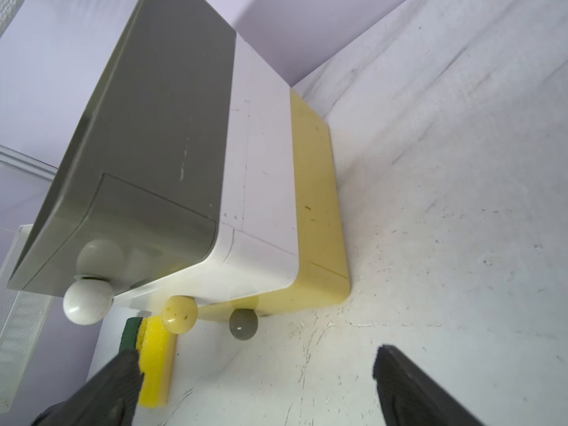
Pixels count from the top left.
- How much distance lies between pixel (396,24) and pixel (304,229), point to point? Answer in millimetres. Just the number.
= 255
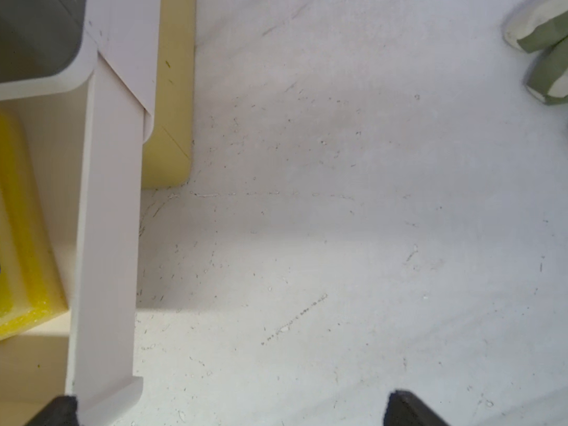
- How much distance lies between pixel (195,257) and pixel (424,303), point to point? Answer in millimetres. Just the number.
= 159
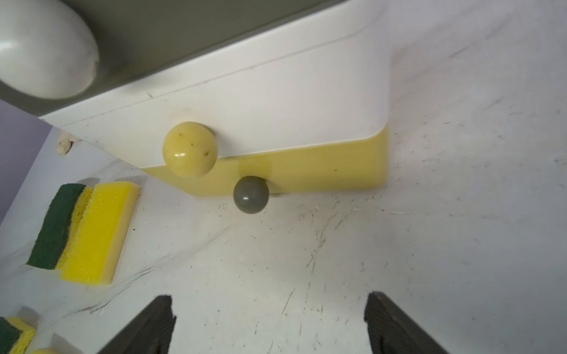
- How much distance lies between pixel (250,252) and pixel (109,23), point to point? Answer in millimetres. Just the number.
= 178
